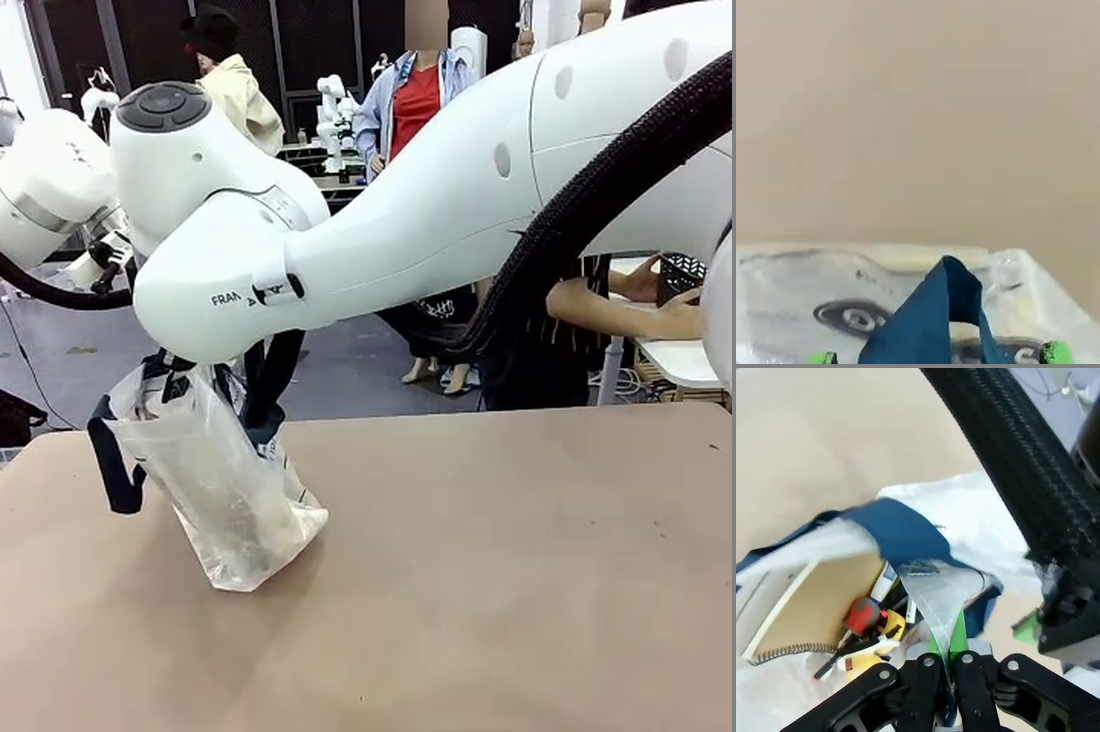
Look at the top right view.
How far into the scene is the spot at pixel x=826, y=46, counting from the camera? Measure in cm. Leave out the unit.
37.1

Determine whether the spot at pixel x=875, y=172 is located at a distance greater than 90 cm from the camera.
no

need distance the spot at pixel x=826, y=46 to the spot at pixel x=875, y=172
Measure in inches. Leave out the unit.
4.0

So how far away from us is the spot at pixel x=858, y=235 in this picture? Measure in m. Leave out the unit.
0.362

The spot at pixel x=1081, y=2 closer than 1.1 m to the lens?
yes

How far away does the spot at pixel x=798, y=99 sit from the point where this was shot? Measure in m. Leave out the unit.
0.357

